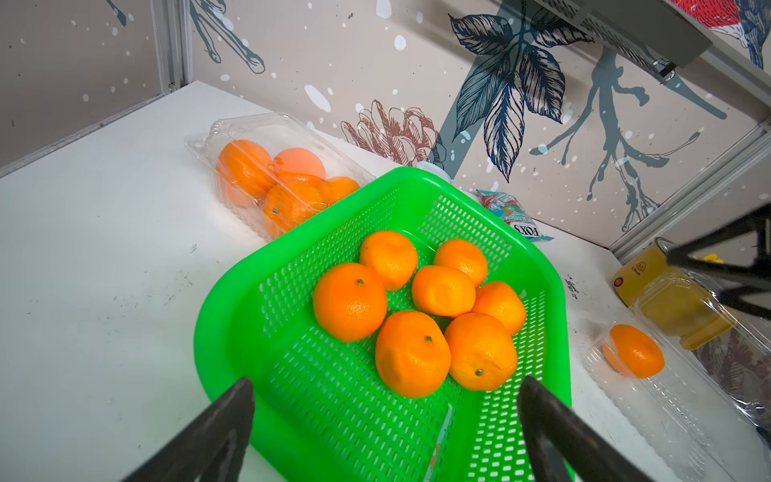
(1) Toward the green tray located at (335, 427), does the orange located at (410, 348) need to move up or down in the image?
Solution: down
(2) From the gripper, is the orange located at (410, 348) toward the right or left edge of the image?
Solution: right
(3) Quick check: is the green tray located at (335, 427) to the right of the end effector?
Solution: no
